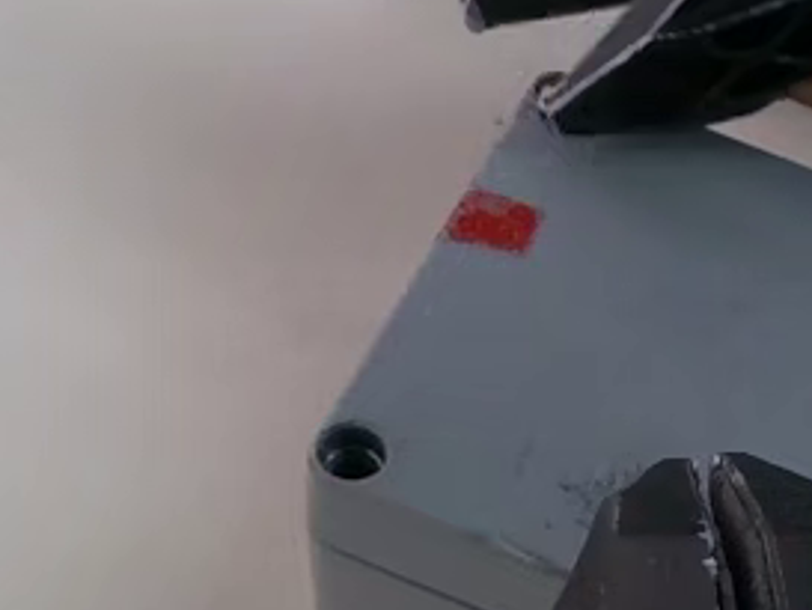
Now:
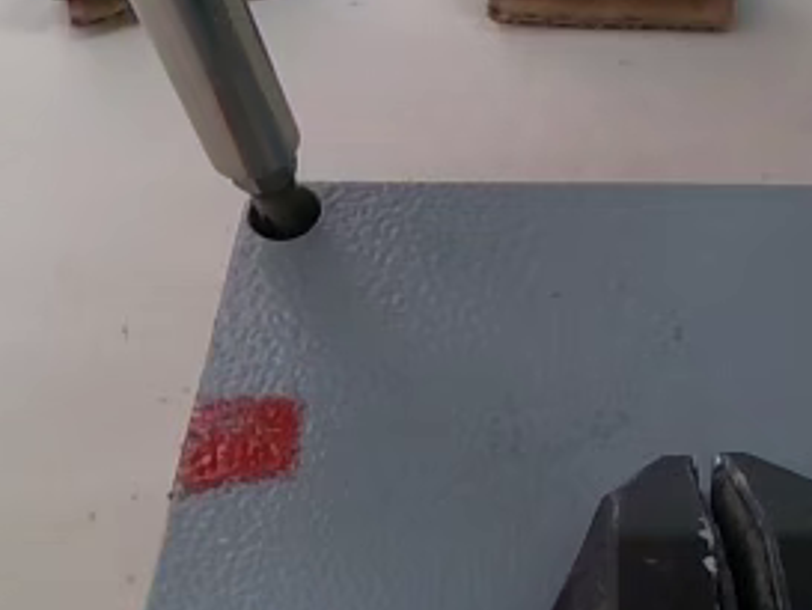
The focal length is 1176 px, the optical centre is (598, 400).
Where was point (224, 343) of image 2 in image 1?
[499, 161]
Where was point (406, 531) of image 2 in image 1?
[589, 316]
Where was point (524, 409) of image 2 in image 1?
[691, 274]
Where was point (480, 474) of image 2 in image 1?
[649, 301]
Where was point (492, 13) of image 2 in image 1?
hidden
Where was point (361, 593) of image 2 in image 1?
[548, 341]
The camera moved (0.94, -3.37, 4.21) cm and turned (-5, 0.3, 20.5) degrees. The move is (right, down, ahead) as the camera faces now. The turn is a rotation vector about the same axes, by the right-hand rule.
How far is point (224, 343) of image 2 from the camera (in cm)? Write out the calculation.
In image 1: (499, 161)
Lens distortion: small
Corrected for the turn = (499, 161) rotated by (5, -0.3, -20.5) degrees = (393, 106)
Disparity in y = 106 - 343 = -237 px
Pixels from centre = 106 - 400 = -294 px
Depth = (focal length · move down - pixels from centre · move ahead) / disparity = (1176 · (-3.37) - (-294) · 4.21) / (-237) = (-3963.12 - (-1237.74)) / (-237) = -2725.38 / (-237) = 11.5 cm
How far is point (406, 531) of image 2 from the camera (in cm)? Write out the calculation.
In image 1: (589, 316)
Lens distortion: small
Corrected for the turn = (589, 316) rotated by (5, -0.3, -20.5) degrees = (535, 224)
Disparity in y = 224 - 531 = -307 px
Pixels from centre = 224 - 400 = -176 px
Depth = (focal length · move down - pixels from centre · move ahead) / disparity = (1176 · (-3.37) - (-176) · 4.21) / (-307) = (-3963.12 - (-740.96)) / (-307) = -3222.16 / (-307) = 10.5 cm
